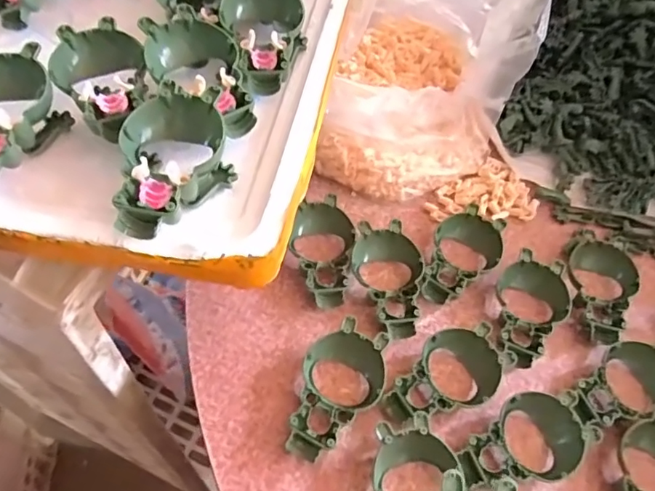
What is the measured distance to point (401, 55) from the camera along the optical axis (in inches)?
22.32

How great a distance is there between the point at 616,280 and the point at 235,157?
0.366 metres

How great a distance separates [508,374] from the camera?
415 millimetres

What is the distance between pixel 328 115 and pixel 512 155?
21.3cm

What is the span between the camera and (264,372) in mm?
389

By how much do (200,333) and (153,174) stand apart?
0.504 ft

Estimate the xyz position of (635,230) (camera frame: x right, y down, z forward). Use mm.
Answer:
(304, -15, 507)

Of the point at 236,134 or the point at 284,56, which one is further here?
the point at 284,56

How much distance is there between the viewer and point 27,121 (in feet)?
1.038

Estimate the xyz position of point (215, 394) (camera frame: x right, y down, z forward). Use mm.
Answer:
(-83, 110, 379)

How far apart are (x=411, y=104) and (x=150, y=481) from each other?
0.906 metres

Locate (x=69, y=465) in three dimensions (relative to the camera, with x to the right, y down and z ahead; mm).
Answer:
(-519, 442, 1028)

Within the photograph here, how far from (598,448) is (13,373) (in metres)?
0.724

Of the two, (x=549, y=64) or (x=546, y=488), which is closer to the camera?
(x=546, y=488)

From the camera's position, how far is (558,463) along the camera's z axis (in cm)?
36.8

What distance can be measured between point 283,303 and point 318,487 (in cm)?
14.3

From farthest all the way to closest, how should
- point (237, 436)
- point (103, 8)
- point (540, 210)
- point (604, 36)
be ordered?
point (604, 36) → point (540, 210) → point (103, 8) → point (237, 436)

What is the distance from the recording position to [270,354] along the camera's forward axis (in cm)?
39.9

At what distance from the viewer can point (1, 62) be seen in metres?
0.338

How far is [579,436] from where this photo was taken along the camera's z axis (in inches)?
14.47

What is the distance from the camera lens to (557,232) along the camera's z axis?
0.502 m

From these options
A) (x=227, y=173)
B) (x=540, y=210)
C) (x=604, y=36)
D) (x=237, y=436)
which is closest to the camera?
(x=227, y=173)

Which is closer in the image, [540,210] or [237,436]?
[237,436]
